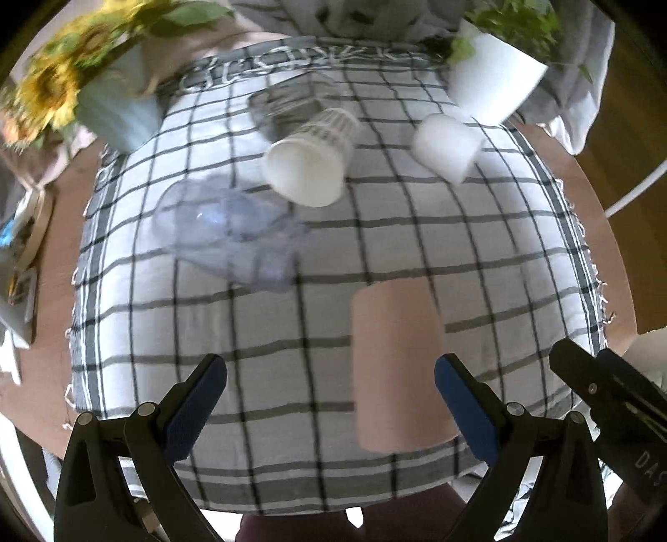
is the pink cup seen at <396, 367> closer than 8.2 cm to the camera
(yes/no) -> No
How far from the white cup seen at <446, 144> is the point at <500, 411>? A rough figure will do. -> Roughly 23 cm in a straight line.
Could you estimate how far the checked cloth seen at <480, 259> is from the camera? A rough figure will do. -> It's about 23 cm away.
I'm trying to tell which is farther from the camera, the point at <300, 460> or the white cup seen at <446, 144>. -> The white cup seen at <446, 144>, it's more distant.
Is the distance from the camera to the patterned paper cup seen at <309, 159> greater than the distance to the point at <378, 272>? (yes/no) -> No
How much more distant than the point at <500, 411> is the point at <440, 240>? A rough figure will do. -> 17 cm farther.
